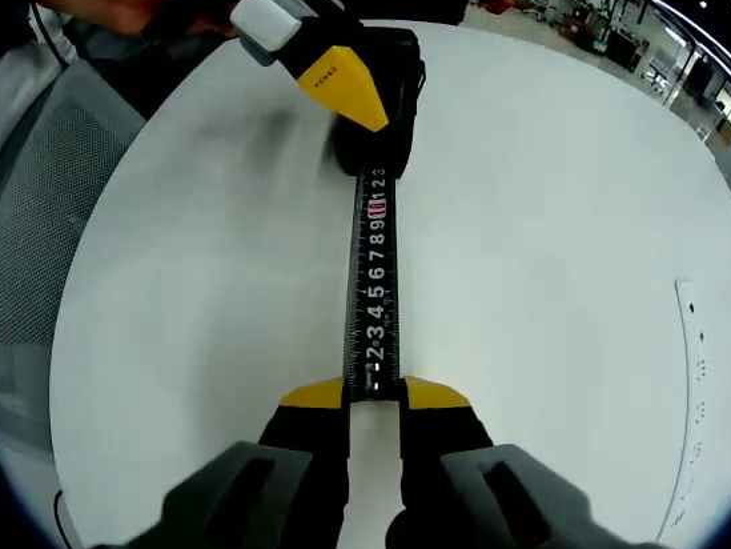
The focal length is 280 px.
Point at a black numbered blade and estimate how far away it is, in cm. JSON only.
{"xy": [372, 353], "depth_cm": 11.5}
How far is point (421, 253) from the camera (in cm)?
15.8
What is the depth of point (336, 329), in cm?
13.8
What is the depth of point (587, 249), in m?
0.160
